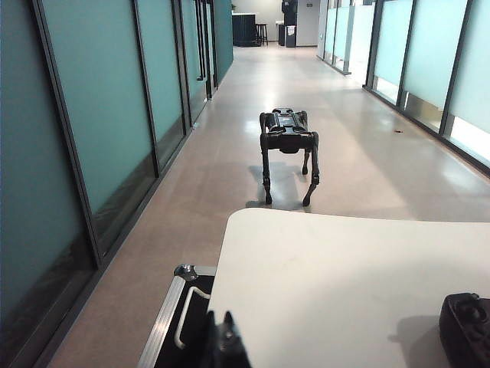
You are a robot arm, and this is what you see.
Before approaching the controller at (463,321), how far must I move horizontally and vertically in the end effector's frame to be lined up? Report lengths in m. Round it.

0.22 m to the right; 0.21 m down

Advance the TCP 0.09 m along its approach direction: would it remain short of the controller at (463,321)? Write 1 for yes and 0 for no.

1

